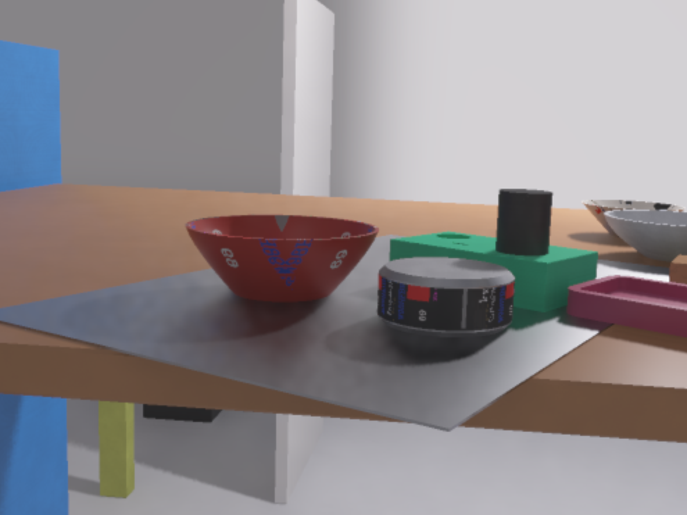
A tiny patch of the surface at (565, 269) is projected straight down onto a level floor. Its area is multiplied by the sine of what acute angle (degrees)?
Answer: 0°
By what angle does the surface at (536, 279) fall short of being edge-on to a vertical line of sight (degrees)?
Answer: 0°
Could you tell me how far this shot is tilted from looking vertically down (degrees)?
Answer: 81°
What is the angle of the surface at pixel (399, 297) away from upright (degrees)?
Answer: 0°
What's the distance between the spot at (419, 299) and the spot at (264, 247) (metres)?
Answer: 0.111 meters
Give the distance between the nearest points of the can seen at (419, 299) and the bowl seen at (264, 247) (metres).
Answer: 0.029 meters
